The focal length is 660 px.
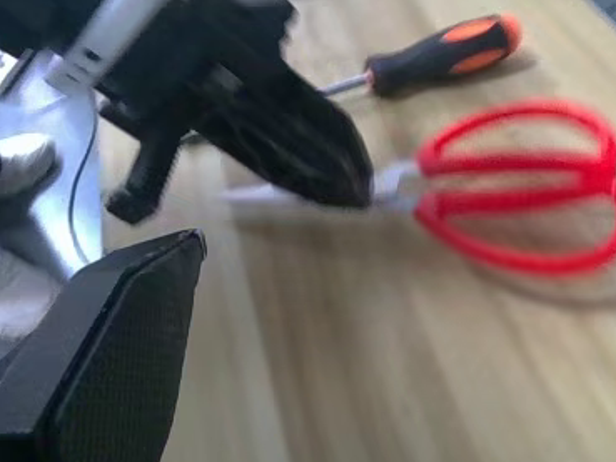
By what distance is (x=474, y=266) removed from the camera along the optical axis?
0.25 meters

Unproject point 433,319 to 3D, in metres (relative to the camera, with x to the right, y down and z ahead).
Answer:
(0.046, 0.032, 0.238)

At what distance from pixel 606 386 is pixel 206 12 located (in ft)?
0.58

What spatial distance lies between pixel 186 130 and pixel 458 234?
0.11m

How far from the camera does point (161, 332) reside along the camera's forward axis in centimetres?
8.8

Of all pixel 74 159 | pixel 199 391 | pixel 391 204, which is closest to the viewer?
pixel 199 391

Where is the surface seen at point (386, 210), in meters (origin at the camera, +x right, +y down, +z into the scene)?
(0.033, -0.008, 0.272)

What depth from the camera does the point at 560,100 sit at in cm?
31.4

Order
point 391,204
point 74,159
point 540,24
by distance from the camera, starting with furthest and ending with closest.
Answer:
point 74,159, point 540,24, point 391,204

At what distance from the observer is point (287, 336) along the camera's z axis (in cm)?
23.8

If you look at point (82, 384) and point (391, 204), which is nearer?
point (82, 384)

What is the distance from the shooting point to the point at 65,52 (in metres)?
0.19

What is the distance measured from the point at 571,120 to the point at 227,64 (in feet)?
0.58

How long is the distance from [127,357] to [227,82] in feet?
0.47

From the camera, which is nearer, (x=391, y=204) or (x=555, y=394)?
(x=555, y=394)

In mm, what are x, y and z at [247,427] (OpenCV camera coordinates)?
(-19, 63, 218)

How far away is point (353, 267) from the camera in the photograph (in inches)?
10.06

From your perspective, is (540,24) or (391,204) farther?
(540,24)

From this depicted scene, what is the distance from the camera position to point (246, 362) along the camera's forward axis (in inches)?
9.16

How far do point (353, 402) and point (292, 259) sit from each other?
6.4 centimetres

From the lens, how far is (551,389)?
8.57 inches

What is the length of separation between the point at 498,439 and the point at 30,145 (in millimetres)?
1265

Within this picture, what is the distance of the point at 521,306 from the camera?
0.24 metres
